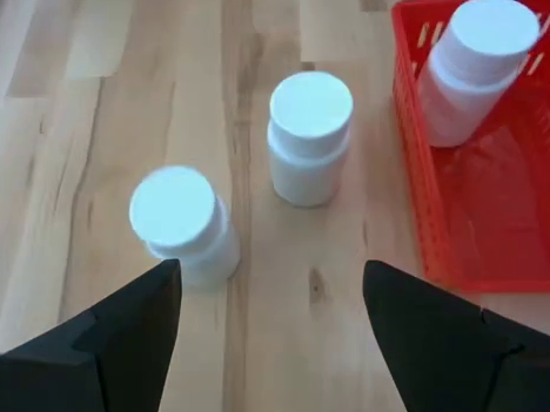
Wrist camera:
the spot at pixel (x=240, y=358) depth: 19.4 cm
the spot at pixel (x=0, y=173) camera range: 24.1 cm
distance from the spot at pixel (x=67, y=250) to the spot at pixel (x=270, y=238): 12.3 cm
